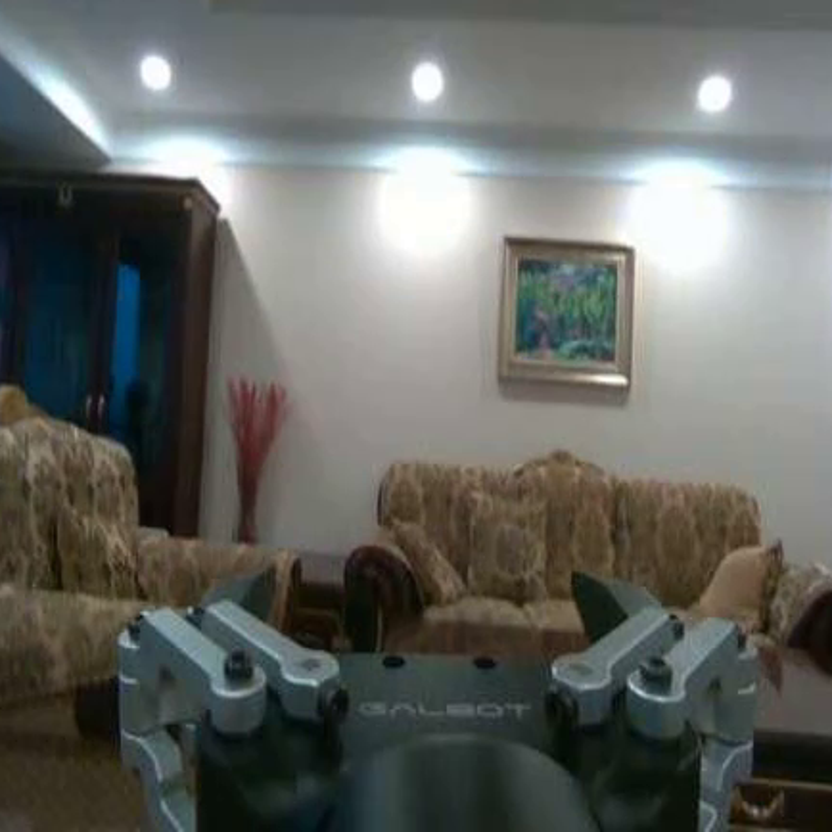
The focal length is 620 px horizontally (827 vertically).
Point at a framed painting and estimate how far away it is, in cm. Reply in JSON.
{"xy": [566, 309], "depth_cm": 374.4}
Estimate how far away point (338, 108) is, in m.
3.753
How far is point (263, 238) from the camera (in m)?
3.892
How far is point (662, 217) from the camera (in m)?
3.759
